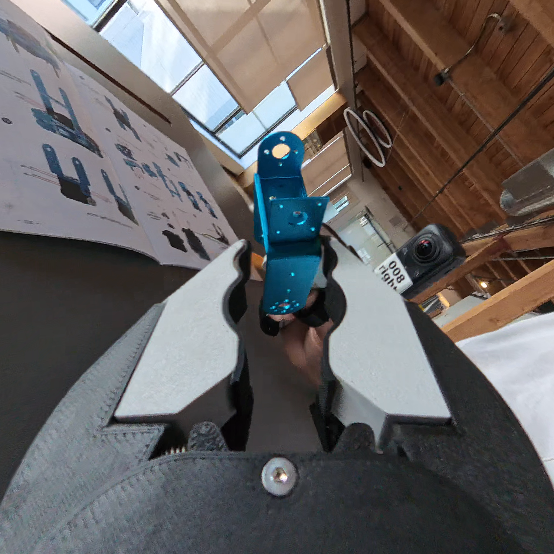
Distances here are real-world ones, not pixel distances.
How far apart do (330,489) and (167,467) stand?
0.028m

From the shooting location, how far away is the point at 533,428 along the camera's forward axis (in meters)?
0.224

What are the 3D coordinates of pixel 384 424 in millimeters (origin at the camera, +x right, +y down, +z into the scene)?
(23, 31, 63)

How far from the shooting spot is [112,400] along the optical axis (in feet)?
0.226

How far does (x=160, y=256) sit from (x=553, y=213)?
4399 millimetres

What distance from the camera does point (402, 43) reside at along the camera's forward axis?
4.142m

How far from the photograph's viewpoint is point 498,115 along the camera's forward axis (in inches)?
119.35

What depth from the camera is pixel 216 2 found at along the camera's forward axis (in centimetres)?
337.6

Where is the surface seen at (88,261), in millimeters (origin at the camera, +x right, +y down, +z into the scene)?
(-121, -11, 198)

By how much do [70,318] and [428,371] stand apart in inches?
6.83

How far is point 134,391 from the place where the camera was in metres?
0.071

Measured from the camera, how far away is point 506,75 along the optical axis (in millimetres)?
2910

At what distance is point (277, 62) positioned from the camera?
4.550 metres

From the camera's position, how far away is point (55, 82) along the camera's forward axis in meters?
0.269

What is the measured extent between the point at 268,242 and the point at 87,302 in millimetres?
119

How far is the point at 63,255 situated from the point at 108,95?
0.315m

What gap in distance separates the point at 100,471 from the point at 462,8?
14.282 ft

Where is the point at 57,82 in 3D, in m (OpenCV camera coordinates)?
(-0.195, -0.174, 0.270)
